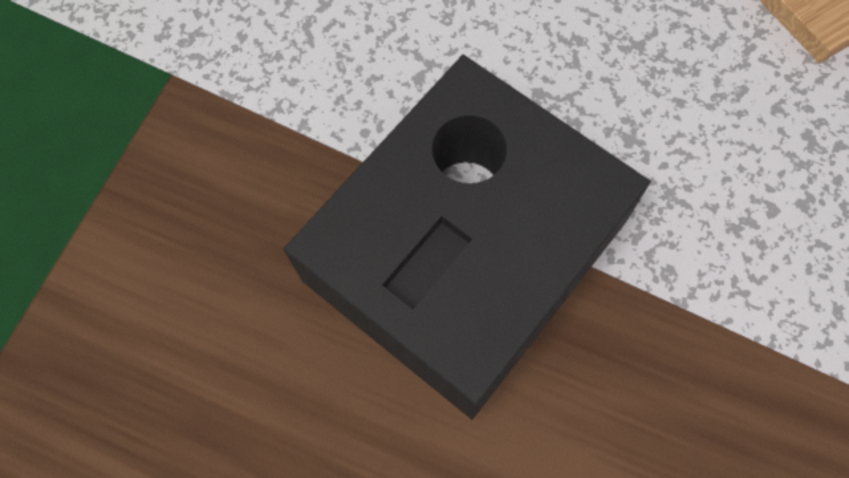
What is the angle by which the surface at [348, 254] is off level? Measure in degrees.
0
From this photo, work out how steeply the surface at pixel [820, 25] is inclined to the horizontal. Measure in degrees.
1
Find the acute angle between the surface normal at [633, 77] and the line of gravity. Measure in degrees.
0
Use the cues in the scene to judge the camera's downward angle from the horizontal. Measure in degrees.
70
